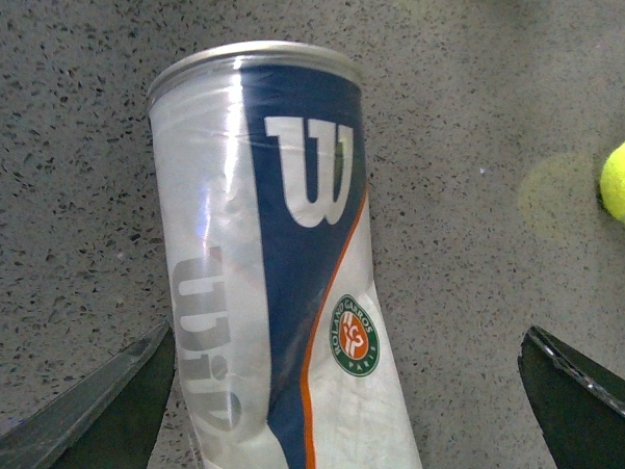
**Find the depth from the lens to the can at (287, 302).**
~11.3 centimetres

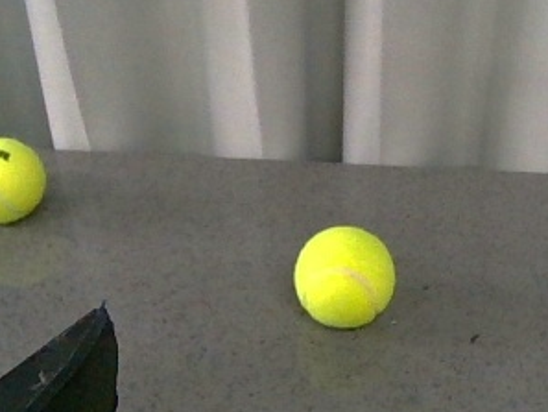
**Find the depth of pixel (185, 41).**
~67.5 centimetres

